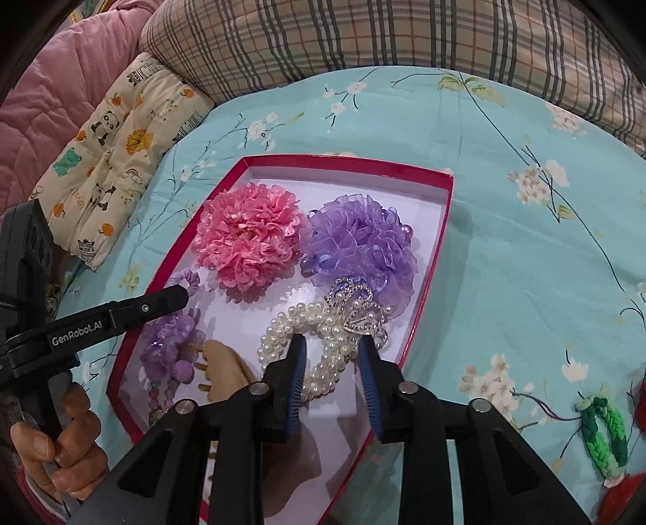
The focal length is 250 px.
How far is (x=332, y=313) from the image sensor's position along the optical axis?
0.479 ft

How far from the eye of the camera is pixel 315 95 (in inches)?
10.50

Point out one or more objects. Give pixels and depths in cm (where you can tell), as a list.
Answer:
- red-rimmed box (435,258): 13.3 cm
- plaid quilt (363,40)
- green braided bracelet (601,436)
- turquoise floral bedspread (504,249): 15.1 cm
- little crown charm (364,317): 14.1 cm

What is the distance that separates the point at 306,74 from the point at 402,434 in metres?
0.443

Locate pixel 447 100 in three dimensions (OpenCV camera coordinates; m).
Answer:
(0.128, -0.188, 0.193)

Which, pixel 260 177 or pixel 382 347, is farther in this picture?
pixel 260 177

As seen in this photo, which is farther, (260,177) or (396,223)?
(260,177)

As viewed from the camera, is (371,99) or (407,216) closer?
(407,216)

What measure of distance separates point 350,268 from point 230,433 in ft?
0.363

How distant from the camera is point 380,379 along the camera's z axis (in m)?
0.087

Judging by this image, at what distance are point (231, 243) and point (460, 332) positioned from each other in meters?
0.167

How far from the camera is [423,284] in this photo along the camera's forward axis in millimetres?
153

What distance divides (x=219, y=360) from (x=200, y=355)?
34 millimetres

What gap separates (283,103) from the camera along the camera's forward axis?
0.286m

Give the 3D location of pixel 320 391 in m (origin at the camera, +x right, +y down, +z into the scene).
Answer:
(-0.004, 0.067, 0.134)

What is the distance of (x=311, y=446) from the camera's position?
123mm

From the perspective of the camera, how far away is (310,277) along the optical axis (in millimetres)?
179

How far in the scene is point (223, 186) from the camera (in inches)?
9.06
